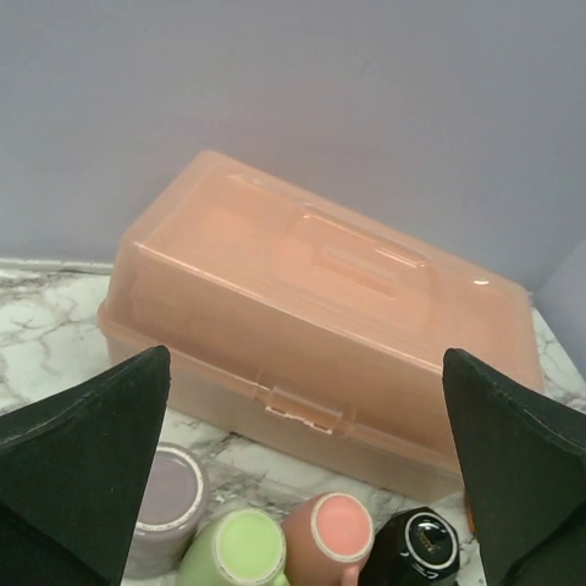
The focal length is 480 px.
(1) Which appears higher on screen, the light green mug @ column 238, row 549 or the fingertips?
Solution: the fingertips
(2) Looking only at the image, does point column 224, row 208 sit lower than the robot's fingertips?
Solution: no
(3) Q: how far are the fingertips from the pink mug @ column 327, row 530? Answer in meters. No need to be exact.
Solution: 0.30
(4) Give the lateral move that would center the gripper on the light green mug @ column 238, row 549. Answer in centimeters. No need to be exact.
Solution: 6 left
